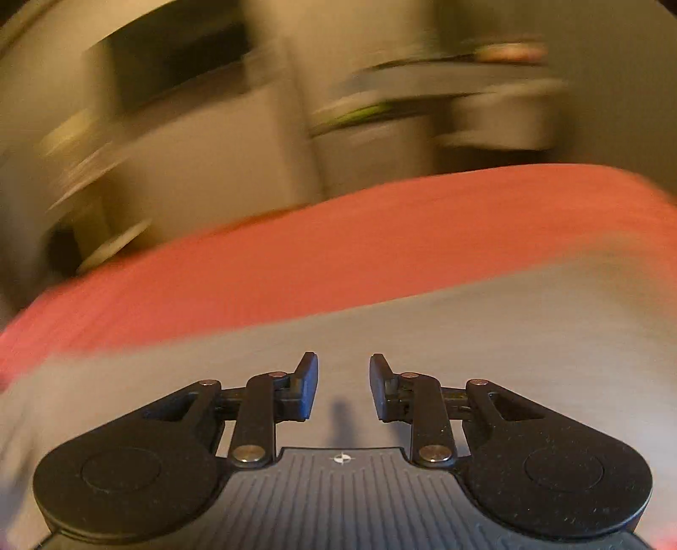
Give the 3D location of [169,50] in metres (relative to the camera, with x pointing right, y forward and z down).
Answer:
(-0.929, 1.141, -1.276)

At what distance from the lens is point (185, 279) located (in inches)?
14.95

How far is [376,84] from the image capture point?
1.25 m

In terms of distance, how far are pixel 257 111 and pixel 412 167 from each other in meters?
0.92

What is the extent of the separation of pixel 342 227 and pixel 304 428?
10.68 inches

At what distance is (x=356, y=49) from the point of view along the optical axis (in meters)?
1.33

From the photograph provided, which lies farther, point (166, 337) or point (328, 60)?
point (328, 60)

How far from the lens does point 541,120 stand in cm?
105.6

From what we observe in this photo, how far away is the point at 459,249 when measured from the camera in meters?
0.32

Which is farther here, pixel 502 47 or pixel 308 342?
pixel 502 47

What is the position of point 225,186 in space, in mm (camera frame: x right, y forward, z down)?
(-686, 1705, -600)

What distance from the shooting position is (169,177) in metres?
1.61

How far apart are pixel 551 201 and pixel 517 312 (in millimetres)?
247

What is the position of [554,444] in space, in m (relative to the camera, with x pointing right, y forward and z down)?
(0.047, 0.052, 0.034)

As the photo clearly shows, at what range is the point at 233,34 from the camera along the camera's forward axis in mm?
1185

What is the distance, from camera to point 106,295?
404mm

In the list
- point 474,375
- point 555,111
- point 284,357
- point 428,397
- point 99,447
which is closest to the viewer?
point 99,447

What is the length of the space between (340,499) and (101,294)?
21.14 inches

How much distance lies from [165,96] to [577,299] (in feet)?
6.54

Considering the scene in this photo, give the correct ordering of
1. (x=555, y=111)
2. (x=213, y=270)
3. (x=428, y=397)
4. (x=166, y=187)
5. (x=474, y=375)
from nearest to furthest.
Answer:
(x=428, y=397) → (x=474, y=375) → (x=213, y=270) → (x=555, y=111) → (x=166, y=187)

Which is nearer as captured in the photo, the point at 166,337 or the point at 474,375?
the point at 474,375

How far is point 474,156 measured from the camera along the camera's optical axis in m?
1.40

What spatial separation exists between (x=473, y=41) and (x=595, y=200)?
168.8cm
